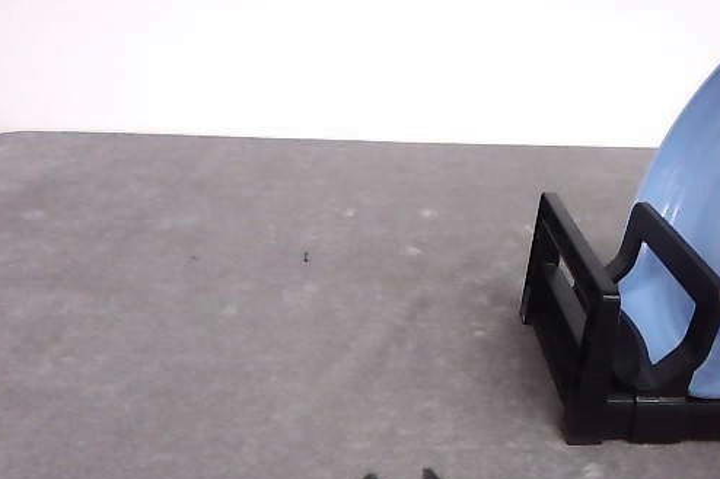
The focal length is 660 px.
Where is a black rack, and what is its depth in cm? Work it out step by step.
Location: (620, 395)
Opposite edges: (684, 240), (684, 438)
Size in the image = 438 - 240 = 198 px
Real size ≈ 9.4 cm
Depth = focal length * real size / size in the image = 660 * 9.4 / 198 = 31.3 cm
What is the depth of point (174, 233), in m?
0.488
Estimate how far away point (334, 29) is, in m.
0.650
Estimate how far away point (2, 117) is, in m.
0.687
